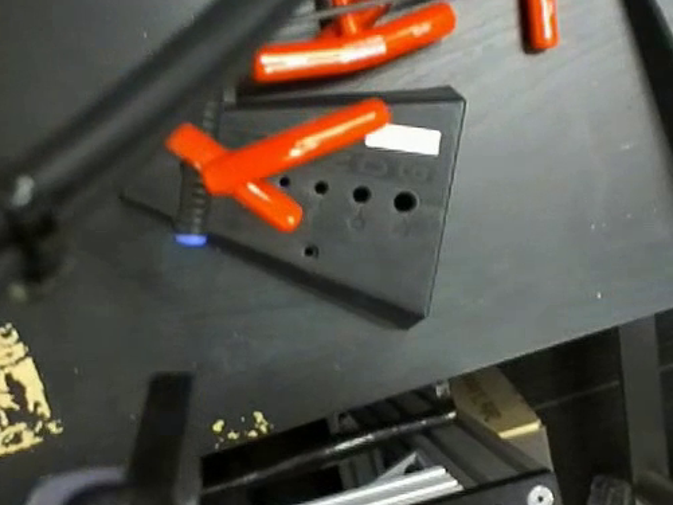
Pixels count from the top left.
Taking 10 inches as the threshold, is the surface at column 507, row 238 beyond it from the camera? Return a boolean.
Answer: True
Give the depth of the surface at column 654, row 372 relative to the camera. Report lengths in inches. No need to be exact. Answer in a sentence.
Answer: The depth is 54 inches.
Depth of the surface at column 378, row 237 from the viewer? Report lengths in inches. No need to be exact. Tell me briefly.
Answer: Estimated at 24 inches.
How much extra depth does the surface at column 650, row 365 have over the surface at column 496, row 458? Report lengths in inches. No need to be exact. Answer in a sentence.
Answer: The surface at column 650, row 365 sits 30 inches further back.
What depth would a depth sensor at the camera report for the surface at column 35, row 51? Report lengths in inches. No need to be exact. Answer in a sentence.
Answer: That's 23 inches.
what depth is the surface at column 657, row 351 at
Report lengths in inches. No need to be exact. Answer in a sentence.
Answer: It's about 58 inches away.
